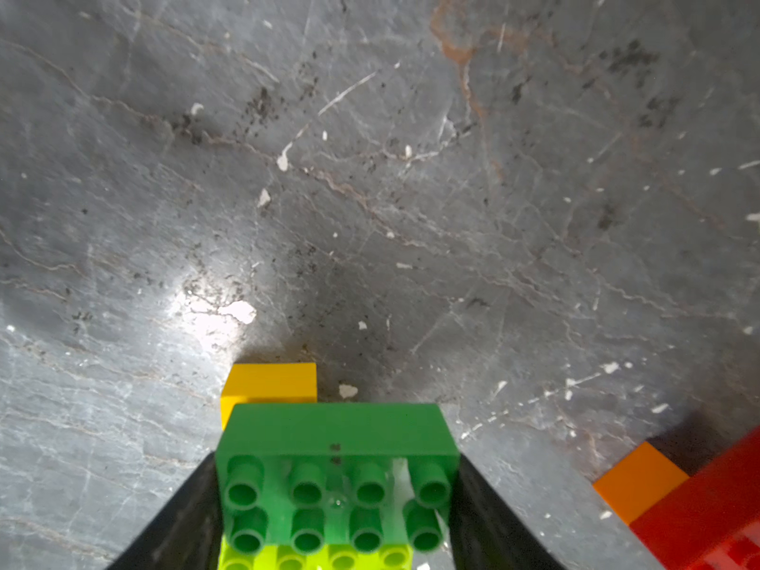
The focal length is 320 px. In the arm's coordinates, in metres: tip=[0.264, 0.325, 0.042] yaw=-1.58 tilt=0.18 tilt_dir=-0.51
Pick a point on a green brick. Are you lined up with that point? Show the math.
Green brick: pixel (335, 433)
Spot straight below the gripper: (343, 468)
Error right in the image ~ -0.002 m
Error up in the image ~ 0.009 m
Image right, in the arm's axes = (cos(yaw), sin(yaw)) = (cos(-1.58), sin(-1.58)) = (-0.009, -1.000)
Image up, in the arm's axes = (-sin(yaw), cos(yaw)) = (1.000, -0.009)
Move = error right * image right + error up * image up = -0.002 * (-0.009, -1.000) + 0.009 * (1.000, -0.009) = (0.009, 0.002) m
Target = tip + move = (0.264, 0.325) + (0.009, 0.002) = (0.273, 0.327) m
Distance to move = sqrt(0.009**2 + 0.002**2) = 0.009 m
Lined up (within 0.02 m)? 0.009 < 0.02, so yes
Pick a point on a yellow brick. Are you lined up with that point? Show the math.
Yellow brick: pixel (270, 382)
Spot straight below the gripper: (343, 468)
Error right in the image ~ -0.024 m
Error up in the image ~ 0.012 m
Image right, in the arm's axes = (cos(yaw), sin(yaw)) = (cos(-1.58), sin(-1.58)) = (-0.009, -1.000)
Image up, in the arm's axes = (-sin(yaw), cos(yaw)) = (1.000, -0.009)
Move = error right * image right + error up * image up = -0.024 * (-0.009, -1.000) + 0.012 * (1.000, -0.009) = (0.012, 0.024) m
Target = tip + move = (0.264, 0.325) + (0.012, 0.024) = (0.276, 0.349) m
Distance to move = sqrt(0.012**2 + 0.024**2) = 0.027 m
Lined up (within 0.02 m)? 0.027 >= 0.02, so no
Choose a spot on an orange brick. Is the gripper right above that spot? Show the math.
Orange brick: pixel (638, 480)
Spot straight below the gripper: (343, 468)
Error right in the image ~ 0.138 m
Error up in the image ~ -0.044 m
Image right, in the arm's axes = (cos(yaw), sin(yaw)) = (cos(-1.58), sin(-1.58)) = (-0.009, -1.000)
Image up, in the arm's axes = (-sin(yaw), cos(yaw)) = (1.000, -0.009)
Move = error right * image right + error up * image up = 0.138 * (-0.009, -1.000) + (-0.044) * (1.000, -0.009) = (-0.045, -0.138) m
Target = tip + move = (0.264, 0.325) + (-0.045, -0.138) = (0.219, 0.187) m
Distance to move = sqrt((-0.045)**2 + (-0.138)**2) = 0.145 m
Lined up (within 0.02 m)? 0.145 >= 0.02, so no
